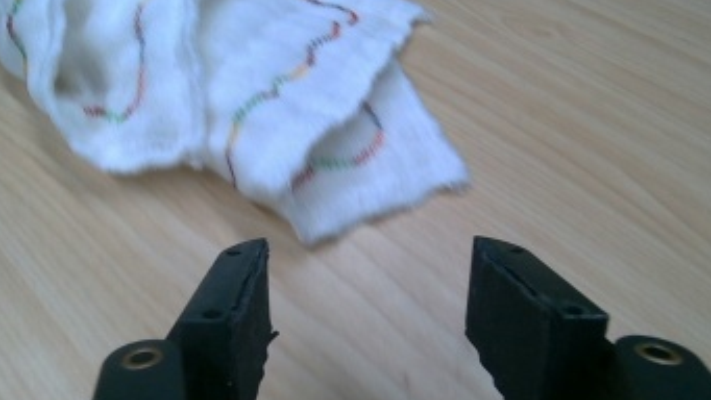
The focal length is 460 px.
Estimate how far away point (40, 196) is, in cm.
17.4
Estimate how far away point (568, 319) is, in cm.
6.8
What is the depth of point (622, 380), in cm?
6.3
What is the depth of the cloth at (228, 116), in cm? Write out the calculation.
Real size ≈ 15.8 cm
Endpoints: (48, 116), (430, 116)
Size in pixels = 430 - 48 = 382 px
Depth = focal length · real size / size in pixels = 460 · 15.8 / 382 = 19.0 cm
